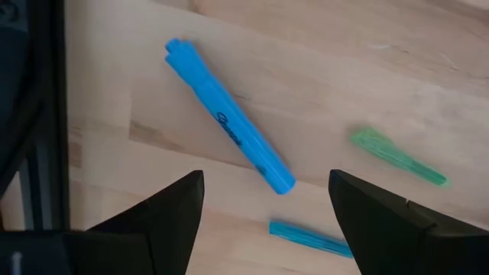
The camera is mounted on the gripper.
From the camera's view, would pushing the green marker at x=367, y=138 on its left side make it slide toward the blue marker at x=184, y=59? no
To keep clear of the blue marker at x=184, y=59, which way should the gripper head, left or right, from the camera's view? right
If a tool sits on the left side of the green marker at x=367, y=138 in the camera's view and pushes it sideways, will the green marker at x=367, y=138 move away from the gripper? yes
